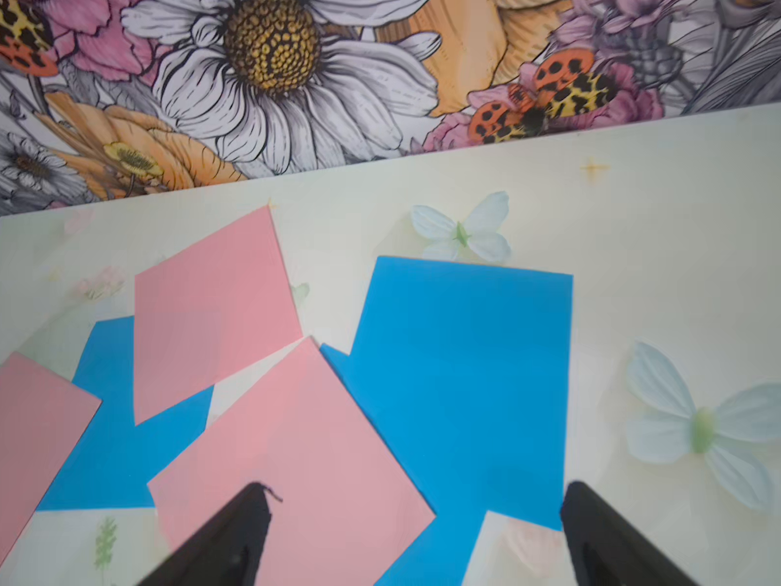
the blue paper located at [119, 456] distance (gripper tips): 38.6 centimetres
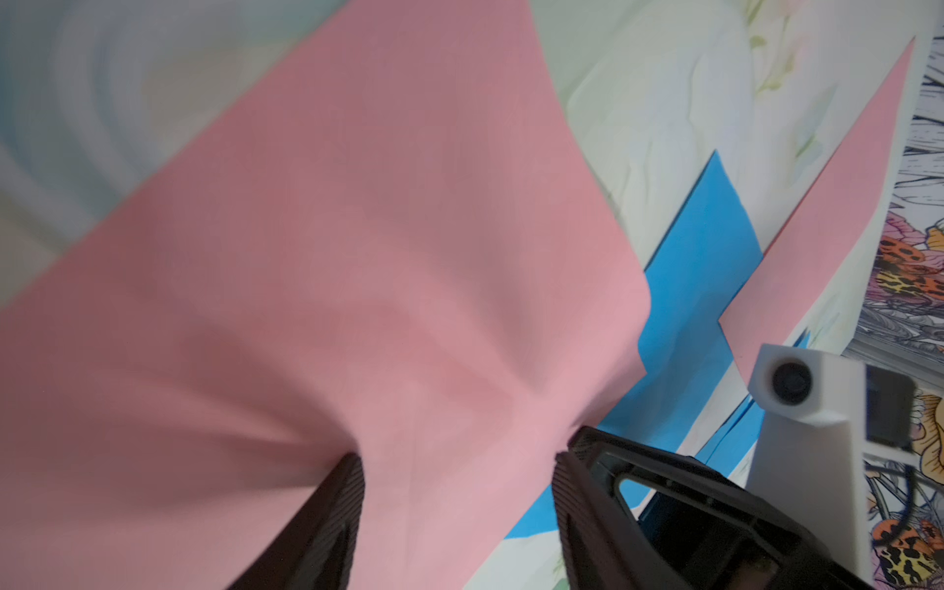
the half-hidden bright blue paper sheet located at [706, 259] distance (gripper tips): 14.0 centimetres
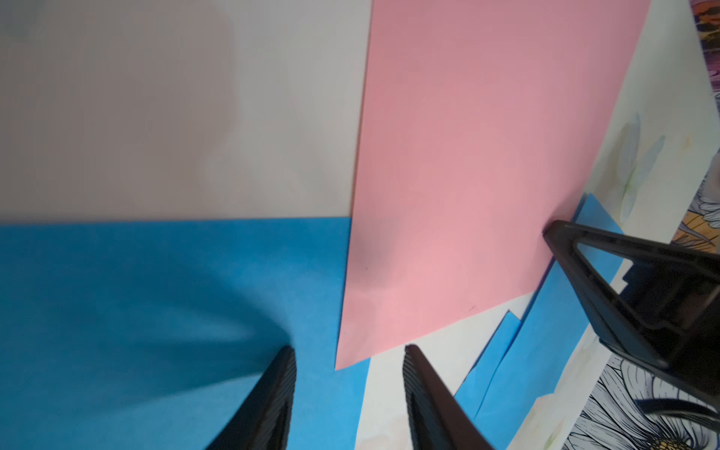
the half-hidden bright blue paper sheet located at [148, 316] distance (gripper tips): 6.7 centimetres
